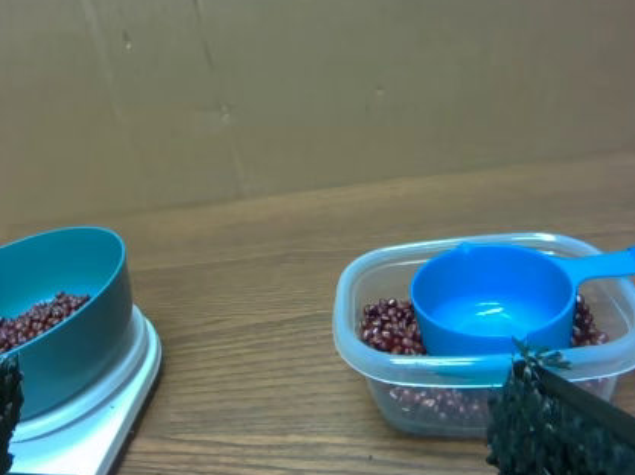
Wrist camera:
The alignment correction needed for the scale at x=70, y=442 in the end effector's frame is 12.4 centimeters to the left and 19.7 centimeters down.
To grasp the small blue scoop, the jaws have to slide right.
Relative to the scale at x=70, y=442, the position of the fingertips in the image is higher.
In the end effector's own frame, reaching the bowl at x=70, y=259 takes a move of 16.6 centimeters to the left, 14.6 centimeters down and 28.8 centimeters forward.
